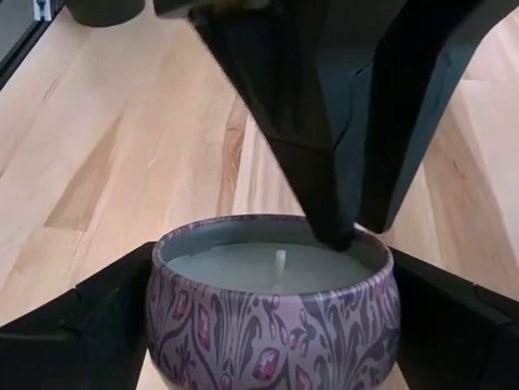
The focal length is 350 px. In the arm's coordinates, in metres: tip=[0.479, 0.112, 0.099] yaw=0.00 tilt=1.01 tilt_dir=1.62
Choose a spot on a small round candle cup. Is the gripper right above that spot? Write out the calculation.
Small round candle cup: pixel (290, 326)
Going straight down, the gripper lands at: (270, 255)
Gap right in the picture ≈ 0.002 m
Gap up in the picture ≈ -0.031 m
Picture right, in the arm's axes = (cos(yaw), sin(yaw)) = (cos(0.00), sin(0.00)) = (1.000, 0.000)
Picture up, in the arm's axes = (-sin(yaw), cos(yaw)) = (0.000, 1.000)
Move = gap right · picture right + gap up · picture up = 0.002 · (1.000, 0.000) + (-0.031) · (0.000, 1.000) = (0.002, -0.031) m
Target = tip + move = (0.479, 0.112) + (0.002, -0.031) = (0.481, 0.081) m
Distance to move = √(0.002² + (-0.031)²) = 0.031 m
Lined up (within 0.02 m)? 0.031 ≥ 0.02, so no
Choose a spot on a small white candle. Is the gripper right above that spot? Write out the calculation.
Small white candle: pixel (254, 267)
Going straight down, the gripper lands at: (270, 255)
Gap right in the picture ≈ -0.005 m
Gap up in the picture ≈ -0.007 m
Picture right, in the arm's axes = (cos(yaw), sin(yaw)) = (cos(0.00), sin(0.00)) = (1.000, 0.000)
Picture up, in the arm's axes = (-sin(yaw), cos(yaw)) = (0.000, 1.000)
Move = gap right · picture right + gap up · picture up = -0.005 · (1.000, 0.000) + (-0.007) · (0.000, 1.000) = (-0.005, -0.007) m
Target = tip + move = (0.479, 0.112) + (-0.005, -0.007) = (0.474, 0.105) m
Distance to move = √((-0.005)² + (-0.007)²) = 0.009 m
Lined up (within 0.02 m)? 0.009 < 0.02, so yes
